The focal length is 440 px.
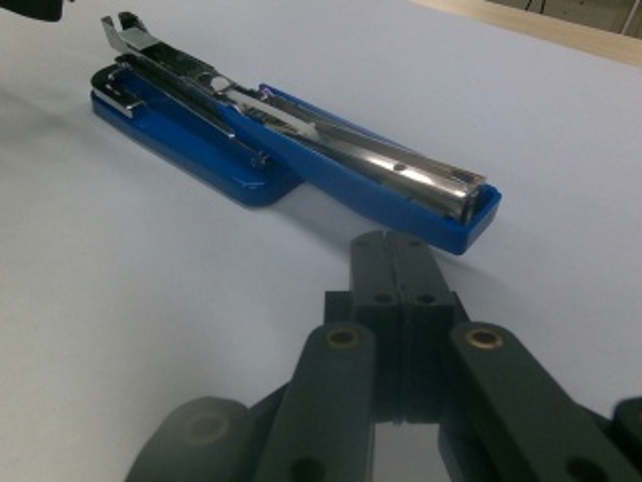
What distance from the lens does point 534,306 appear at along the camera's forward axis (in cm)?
14.6

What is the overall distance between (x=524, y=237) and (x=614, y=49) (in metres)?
0.256

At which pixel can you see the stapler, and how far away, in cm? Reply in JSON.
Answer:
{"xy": [324, 151], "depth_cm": 15.7}

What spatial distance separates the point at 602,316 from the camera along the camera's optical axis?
0.142 metres

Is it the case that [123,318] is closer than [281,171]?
Yes

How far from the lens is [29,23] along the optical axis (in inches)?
12.65

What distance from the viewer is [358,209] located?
0.504 feet

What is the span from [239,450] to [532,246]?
0.148 meters

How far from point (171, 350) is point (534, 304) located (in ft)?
0.402

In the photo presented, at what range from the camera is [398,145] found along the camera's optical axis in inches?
5.88

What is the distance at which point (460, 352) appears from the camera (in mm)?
64

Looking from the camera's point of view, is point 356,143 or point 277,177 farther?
point 277,177

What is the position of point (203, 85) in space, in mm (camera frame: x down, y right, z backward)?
(-68, -51, -193)

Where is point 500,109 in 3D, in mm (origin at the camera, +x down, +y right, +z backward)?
(-71, 96, -228)

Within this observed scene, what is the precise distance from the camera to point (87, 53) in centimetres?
28.6

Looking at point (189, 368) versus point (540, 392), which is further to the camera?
point (189, 368)

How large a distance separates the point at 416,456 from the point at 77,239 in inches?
5.82

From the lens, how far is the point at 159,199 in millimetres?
190
